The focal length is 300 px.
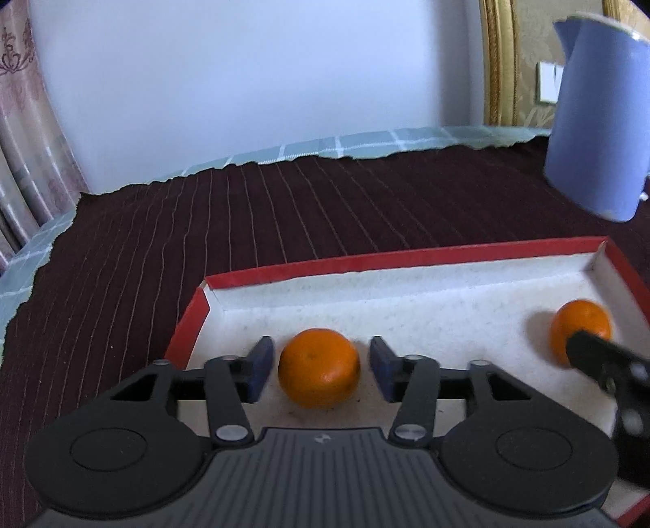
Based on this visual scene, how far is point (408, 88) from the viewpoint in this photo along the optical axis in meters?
0.594

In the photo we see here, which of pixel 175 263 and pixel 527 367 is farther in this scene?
pixel 175 263

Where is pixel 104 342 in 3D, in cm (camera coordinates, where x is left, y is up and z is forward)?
(19.2, -6.3, 21.2)

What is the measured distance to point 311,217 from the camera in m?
0.294

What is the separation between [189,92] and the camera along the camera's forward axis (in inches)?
24.41

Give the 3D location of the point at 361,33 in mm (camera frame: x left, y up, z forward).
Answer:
(-84, 519, 512)

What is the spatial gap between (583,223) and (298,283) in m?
0.301

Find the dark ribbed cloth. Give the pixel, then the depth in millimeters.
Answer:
[243, 211], 327 millimeters

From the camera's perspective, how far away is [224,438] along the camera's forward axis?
0.190 feet

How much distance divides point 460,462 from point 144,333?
0.242 meters

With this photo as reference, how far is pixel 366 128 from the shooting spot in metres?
0.678

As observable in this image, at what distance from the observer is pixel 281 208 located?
316 mm

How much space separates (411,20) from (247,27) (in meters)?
0.364

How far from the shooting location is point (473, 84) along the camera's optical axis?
53.7 centimetres

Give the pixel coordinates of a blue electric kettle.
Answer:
(601,122)

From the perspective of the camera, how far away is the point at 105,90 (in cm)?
58.5

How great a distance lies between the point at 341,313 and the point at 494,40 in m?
0.607

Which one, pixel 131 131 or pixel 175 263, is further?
pixel 131 131

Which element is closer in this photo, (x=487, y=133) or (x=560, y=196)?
(x=560, y=196)
